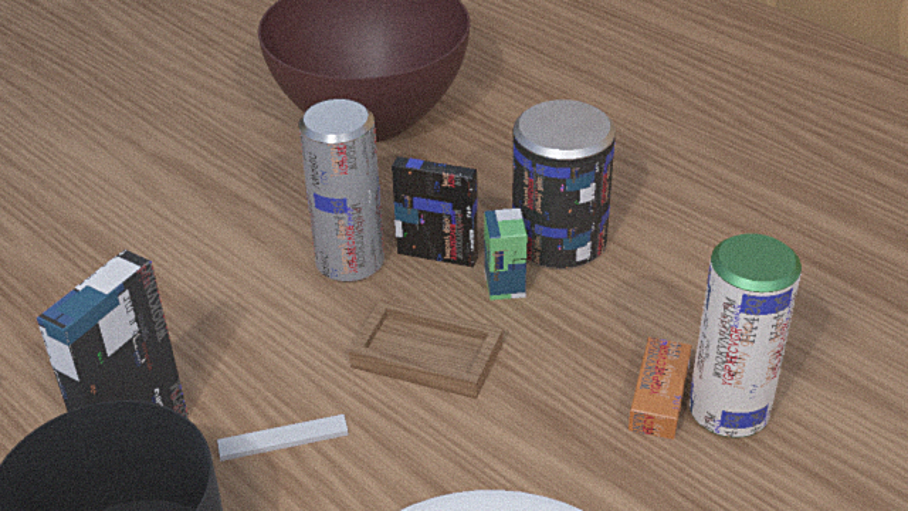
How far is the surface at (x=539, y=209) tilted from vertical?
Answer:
approximately 0 degrees
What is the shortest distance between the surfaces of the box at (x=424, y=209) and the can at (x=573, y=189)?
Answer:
approximately 0.029 m
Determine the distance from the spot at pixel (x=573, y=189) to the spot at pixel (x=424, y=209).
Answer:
approximately 0.114 m
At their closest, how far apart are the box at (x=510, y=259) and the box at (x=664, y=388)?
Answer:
approximately 0.104 m
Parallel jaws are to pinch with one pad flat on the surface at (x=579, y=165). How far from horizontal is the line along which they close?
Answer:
approximately 1 degree
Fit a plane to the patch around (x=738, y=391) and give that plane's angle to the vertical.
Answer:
approximately 0 degrees
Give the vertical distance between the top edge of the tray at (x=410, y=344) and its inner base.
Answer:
approximately 0.008 m
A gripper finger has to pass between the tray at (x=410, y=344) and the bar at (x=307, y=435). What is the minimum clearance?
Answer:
approximately 0.046 m
